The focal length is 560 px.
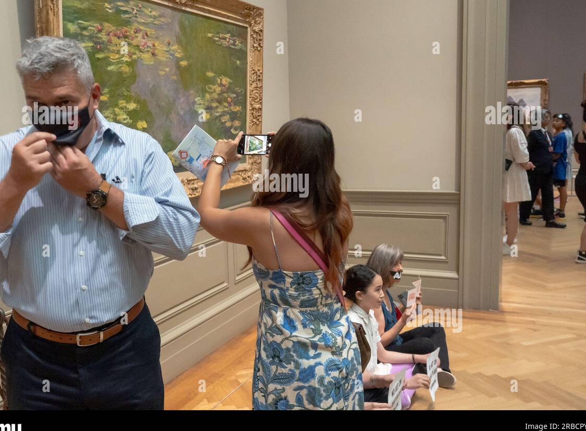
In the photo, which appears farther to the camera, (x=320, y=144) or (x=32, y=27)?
(x=32, y=27)

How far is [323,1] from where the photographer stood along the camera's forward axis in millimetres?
5600

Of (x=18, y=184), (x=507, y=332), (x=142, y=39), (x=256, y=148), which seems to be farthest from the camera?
(x=507, y=332)

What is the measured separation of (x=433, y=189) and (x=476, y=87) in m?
1.04

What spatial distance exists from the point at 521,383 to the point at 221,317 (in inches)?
91.5

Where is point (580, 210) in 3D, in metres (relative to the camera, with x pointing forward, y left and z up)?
(10.76, -5.46, 0.09)

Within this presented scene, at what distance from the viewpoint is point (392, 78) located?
550cm

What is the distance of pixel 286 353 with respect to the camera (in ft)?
6.67

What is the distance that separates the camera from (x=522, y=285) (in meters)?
6.23

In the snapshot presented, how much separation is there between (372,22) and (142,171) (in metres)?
4.29

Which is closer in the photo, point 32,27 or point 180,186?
point 180,186

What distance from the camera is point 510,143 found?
7.46 m

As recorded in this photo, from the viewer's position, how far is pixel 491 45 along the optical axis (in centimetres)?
505

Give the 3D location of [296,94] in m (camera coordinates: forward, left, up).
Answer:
(5.84, -0.04, 1.27)

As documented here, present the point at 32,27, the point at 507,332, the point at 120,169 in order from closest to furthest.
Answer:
1. the point at 120,169
2. the point at 32,27
3. the point at 507,332

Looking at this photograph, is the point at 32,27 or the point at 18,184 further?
the point at 32,27

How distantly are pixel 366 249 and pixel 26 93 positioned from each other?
4662 millimetres

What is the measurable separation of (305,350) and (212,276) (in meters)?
2.63

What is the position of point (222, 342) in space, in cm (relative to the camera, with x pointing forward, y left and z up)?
(471, 60, -107)

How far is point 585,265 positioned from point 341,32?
4188 mm

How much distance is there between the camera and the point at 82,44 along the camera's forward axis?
9.88 ft

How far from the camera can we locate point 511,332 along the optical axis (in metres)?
4.90

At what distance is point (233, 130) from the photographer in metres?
4.65
